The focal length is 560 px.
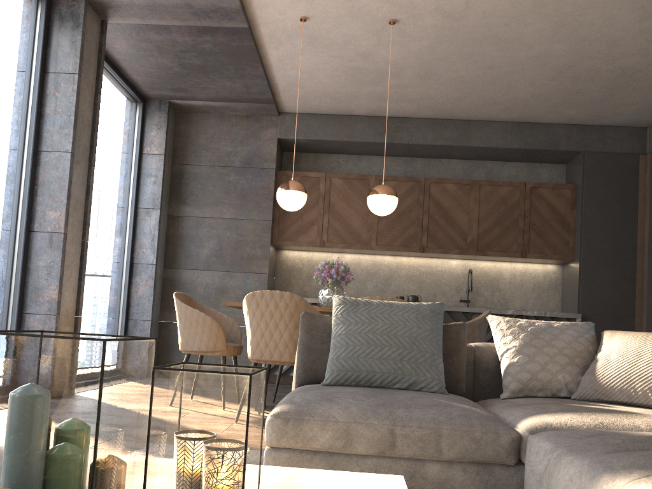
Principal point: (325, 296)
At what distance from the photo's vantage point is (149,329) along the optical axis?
19.6ft

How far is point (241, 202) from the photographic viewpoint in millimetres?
6350

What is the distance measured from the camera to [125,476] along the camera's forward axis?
842 mm

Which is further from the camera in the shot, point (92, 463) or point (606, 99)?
point (606, 99)

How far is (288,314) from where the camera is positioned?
11.3ft

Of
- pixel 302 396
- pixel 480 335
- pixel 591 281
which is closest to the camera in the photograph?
pixel 302 396

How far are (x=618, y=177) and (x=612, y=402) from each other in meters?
4.69

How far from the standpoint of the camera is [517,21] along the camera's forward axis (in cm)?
430

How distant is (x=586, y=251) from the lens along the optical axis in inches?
240

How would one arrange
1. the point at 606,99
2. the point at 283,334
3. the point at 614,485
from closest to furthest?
the point at 614,485
the point at 283,334
the point at 606,99

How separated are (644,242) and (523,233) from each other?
49.1 inches

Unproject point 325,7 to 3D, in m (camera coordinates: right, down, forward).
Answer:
(-0.01, -2.19, 4.27)

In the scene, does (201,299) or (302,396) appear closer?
(302,396)

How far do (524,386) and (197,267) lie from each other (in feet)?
15.1

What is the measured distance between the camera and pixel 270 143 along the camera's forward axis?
638 cm

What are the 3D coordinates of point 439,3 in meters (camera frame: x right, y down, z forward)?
(0.83, -2.15, 4.13)

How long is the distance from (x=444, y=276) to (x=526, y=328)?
411cm

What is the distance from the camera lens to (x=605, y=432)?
1633 millimetres

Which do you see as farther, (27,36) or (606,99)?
(606,99)

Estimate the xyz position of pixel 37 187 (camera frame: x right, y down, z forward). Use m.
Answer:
(-2.12, -0.80, 4.14)

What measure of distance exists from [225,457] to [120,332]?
549 cm

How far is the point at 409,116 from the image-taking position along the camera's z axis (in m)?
6.30

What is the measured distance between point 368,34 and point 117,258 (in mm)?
3246
